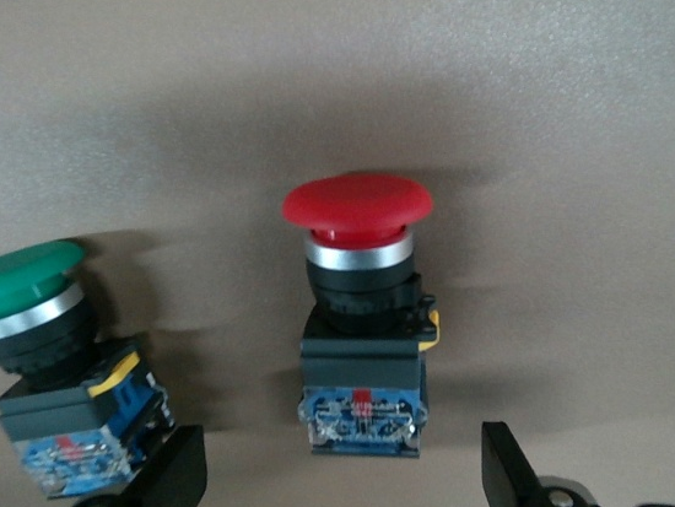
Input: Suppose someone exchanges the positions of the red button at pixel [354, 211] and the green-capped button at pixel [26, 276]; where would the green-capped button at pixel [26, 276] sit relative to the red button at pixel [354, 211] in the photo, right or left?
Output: Right.
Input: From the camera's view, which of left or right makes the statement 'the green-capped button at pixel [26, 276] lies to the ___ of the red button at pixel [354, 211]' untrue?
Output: Right.
